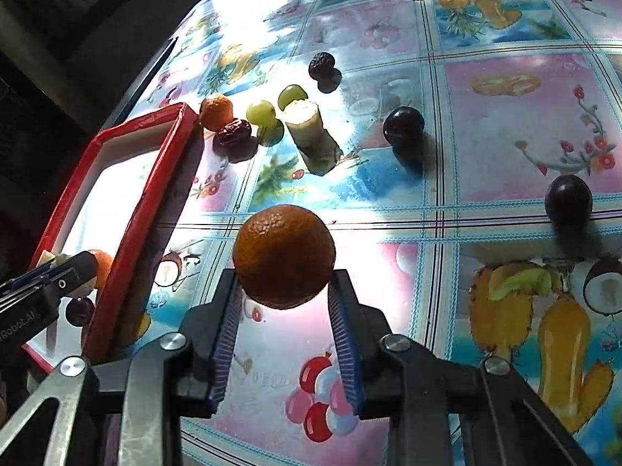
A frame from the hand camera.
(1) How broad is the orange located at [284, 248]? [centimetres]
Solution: roughly 3.5 centimetres
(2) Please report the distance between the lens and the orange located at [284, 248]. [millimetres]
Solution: Somewhere near 108 millimetres.
